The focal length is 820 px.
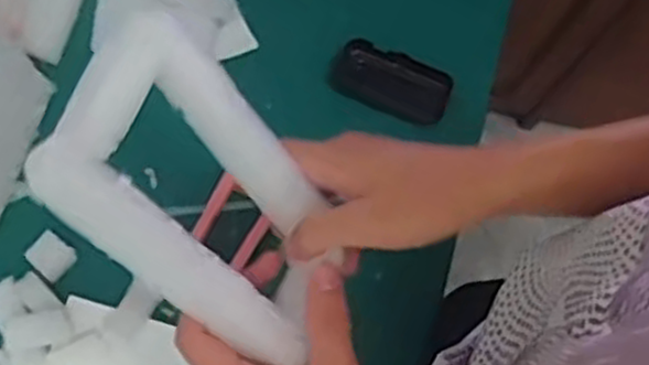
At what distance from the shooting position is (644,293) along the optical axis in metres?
0.339

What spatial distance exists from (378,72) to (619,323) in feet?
1.589

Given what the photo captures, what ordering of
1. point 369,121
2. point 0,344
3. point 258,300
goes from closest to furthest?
point 258,300 → point 0,344 → point 369,121

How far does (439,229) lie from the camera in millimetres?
432

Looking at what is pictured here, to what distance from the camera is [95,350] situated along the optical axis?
70.0 centimetres

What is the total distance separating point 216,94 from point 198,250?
81mm

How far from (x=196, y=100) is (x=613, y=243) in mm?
213

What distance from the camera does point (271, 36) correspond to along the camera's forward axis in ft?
2.684

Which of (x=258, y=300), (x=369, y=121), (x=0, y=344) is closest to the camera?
(x=258, y=300)

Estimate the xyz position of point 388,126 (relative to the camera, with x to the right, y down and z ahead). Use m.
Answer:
(0.060, -0.054, 0.799)

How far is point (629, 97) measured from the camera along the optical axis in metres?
1.476

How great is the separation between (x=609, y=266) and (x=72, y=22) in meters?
0.612

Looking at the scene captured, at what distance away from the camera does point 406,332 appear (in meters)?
0.718

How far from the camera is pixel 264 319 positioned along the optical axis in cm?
41.0

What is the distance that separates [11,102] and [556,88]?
1.034m

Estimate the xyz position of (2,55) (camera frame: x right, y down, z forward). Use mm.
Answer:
(-273, -107, 681)

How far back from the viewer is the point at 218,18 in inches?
30.92

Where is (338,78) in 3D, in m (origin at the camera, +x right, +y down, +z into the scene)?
(0.013, -0.099, 0.798)

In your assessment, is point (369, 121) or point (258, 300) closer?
point (258, 300)

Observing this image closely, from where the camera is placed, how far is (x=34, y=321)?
2.276ft

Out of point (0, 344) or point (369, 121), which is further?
point (369, 121)
